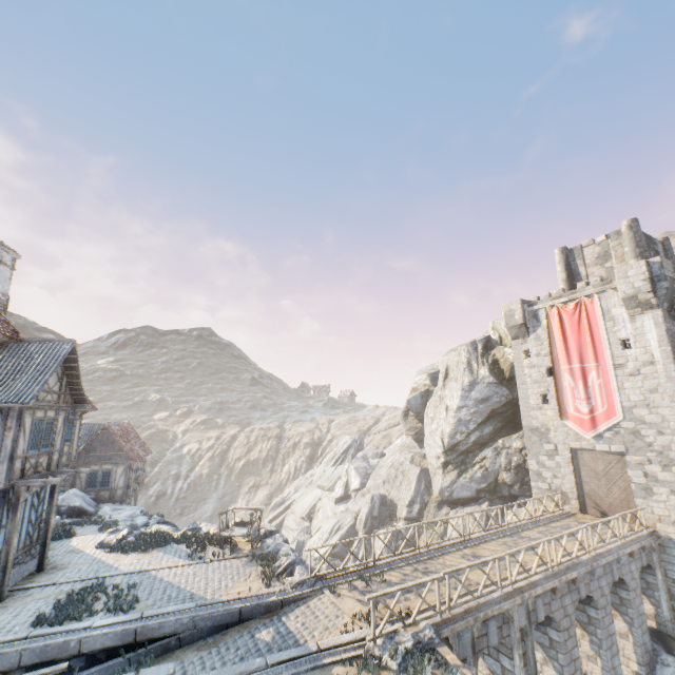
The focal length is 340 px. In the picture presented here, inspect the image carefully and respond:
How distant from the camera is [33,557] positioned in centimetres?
1472

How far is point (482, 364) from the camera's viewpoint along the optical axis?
30094 millimetres

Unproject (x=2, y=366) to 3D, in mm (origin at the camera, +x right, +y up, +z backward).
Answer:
(-13984, -1211, -14094)

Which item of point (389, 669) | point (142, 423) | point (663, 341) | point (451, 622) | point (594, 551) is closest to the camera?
point (389, 669)

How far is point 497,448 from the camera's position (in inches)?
1081

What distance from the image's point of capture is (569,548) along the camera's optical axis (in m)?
15.9

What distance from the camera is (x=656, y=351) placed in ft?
61.8

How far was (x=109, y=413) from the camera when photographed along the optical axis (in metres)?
72.1

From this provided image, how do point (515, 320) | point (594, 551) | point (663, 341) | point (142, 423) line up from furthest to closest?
1. point (142, 423)
2. point (515, 320)
3. point (663, 341)
4. point (594, 551)

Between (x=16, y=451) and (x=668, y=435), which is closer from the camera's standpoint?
(x=16, y=451)

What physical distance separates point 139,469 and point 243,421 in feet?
160

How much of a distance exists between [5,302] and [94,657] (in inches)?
629

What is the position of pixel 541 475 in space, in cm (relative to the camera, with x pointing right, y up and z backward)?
(1421, -958, -2350)

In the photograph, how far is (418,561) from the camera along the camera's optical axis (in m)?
14.8

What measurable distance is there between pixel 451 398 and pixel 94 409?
27963 millimetres

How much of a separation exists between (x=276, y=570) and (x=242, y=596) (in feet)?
7.87

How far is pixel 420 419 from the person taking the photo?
3866 centimetres

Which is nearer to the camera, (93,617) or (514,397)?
(93,617)

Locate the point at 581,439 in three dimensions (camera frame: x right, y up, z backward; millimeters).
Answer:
(15622, -6512, -21594)

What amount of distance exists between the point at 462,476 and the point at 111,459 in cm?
2888

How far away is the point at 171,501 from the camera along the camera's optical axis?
48500 mm

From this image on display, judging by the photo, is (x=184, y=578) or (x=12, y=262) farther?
(x=12, y=262)

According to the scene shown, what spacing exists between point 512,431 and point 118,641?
2718 cm
